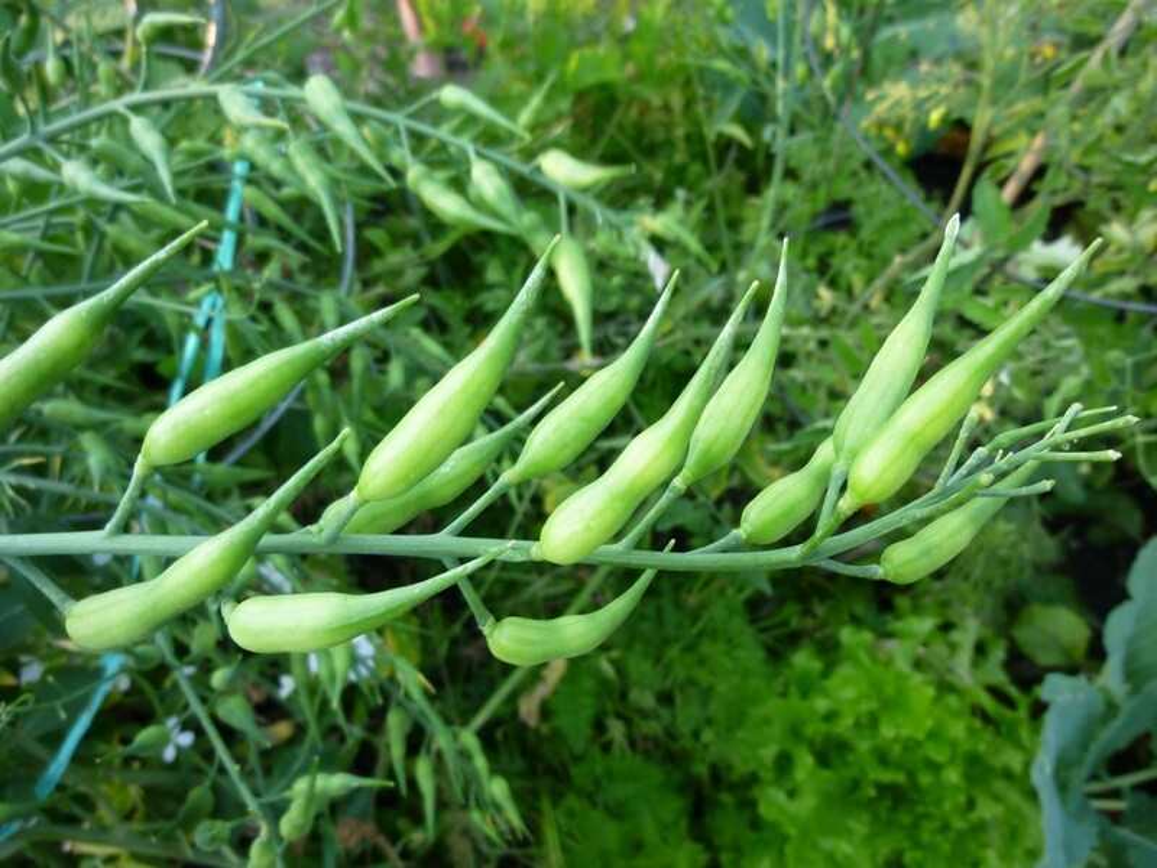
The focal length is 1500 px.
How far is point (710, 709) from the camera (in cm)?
58.2
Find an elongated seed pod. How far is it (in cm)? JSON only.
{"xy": [333, 612], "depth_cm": 26.0}
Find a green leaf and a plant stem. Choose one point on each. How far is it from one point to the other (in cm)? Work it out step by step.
Green leaf: pixel (1052, 635), depth ≈ 66.7 cm
Plant stem: pixel (127, 499), depth ≈ 27.0 cm
Offset across the image ≈ 30.2 cm
Depth offset = 66.7 − 27.0 = 39.7 cm
Total distance = √(offset across the image² + depth offset²) = √(30.2² + 39.7²) = 49.9 cm
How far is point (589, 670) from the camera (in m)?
0.571
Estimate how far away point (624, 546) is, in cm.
27.9
